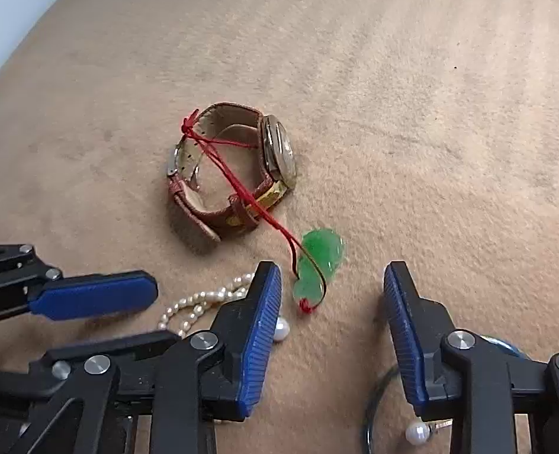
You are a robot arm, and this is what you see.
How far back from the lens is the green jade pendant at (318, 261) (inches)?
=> Roughly 5.5 inches from the viewpoint.
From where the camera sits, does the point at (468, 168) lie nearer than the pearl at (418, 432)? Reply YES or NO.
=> NO
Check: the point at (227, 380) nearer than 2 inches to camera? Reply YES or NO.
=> NO
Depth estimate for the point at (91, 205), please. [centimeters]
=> Maybe 19.5 centimeters.
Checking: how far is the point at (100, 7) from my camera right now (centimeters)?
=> Roughly 29.2 centimeters from the viewpoint.
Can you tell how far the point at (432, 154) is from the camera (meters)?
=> It's roughly 0.140 meters from the lens.
